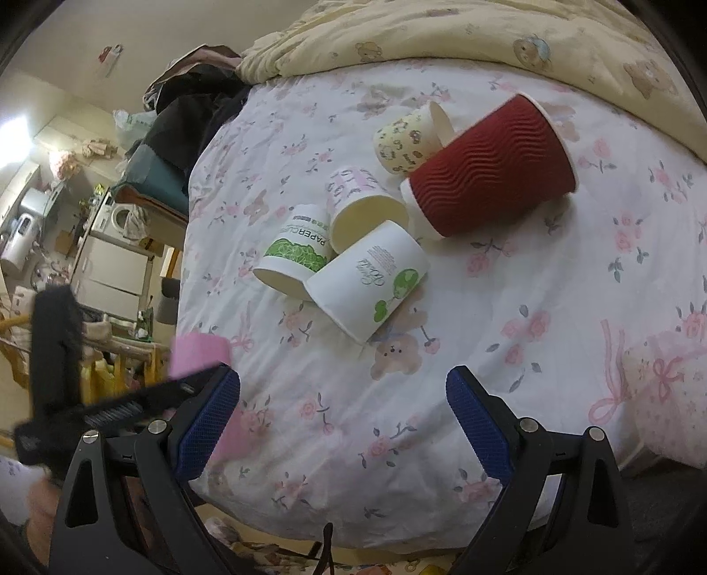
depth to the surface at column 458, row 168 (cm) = 16.2
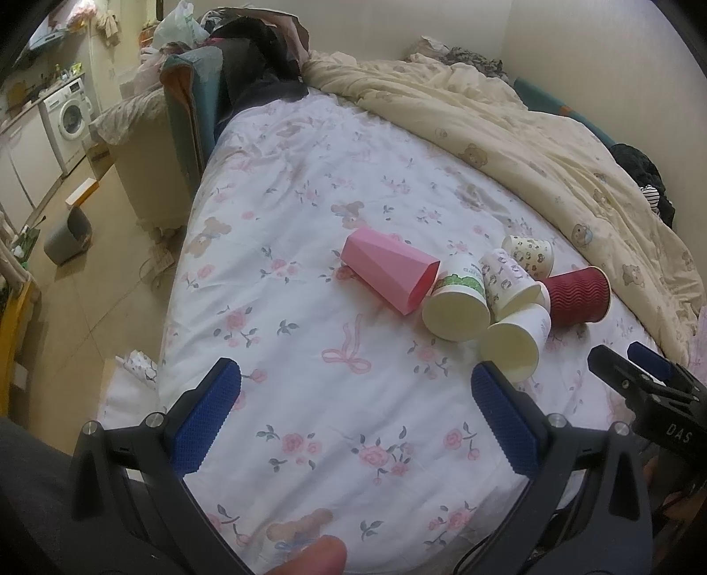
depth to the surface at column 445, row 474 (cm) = 19.0
